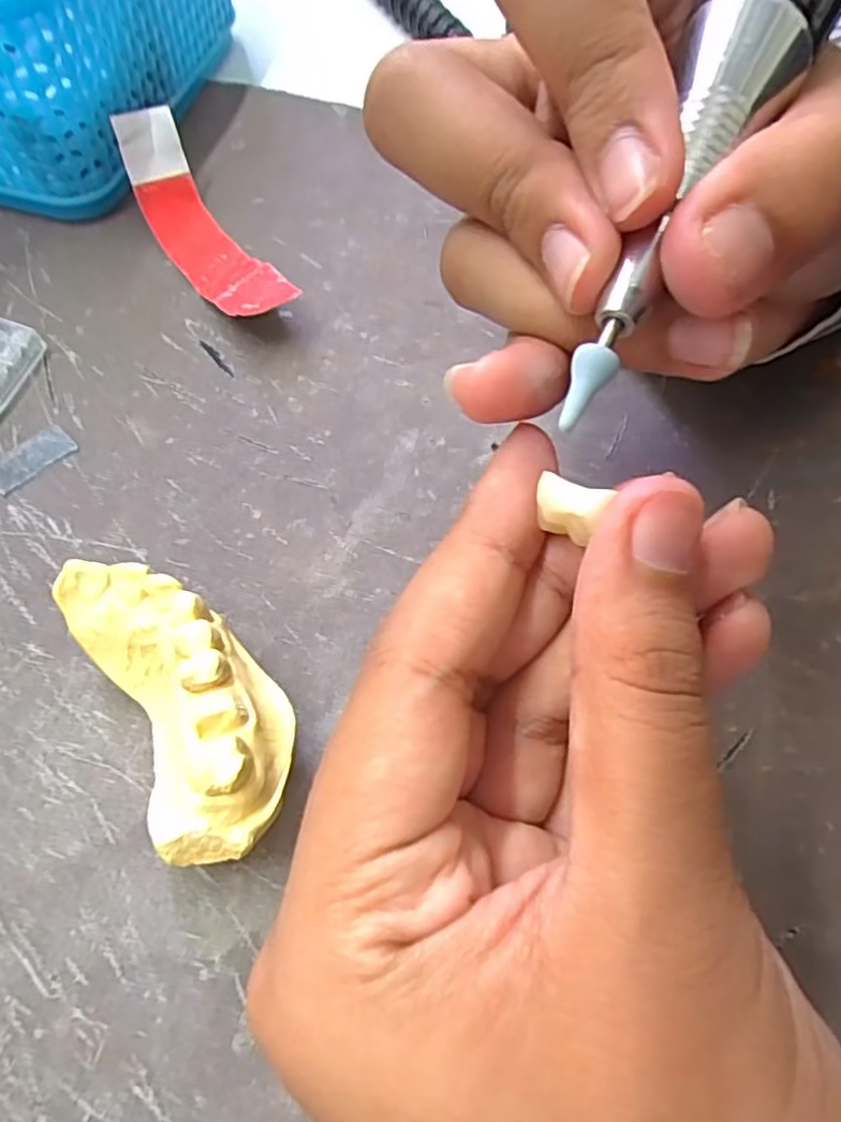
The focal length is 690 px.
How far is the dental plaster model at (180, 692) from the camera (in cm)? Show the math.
Edge pixels: (122, 563), (241, 859)
True size ≈ 7.0 cm
Size in the image = √((241 - 122)² + (859 - 563)²) = 319 px
Depth = focal length · true size / size in the image = 690 · 7.0 / 319 = 15.1 cm
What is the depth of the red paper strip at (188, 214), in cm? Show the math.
Edge pixels: (120, 115), (263, 314)
True size ≈ 7.5 cm
Size in the image = √((263 - 120)² + (314 - 115)²) = 245 px
Depth = focal length · true size / size in the image = 690 · 7.5 / 245 = 21.1 cm
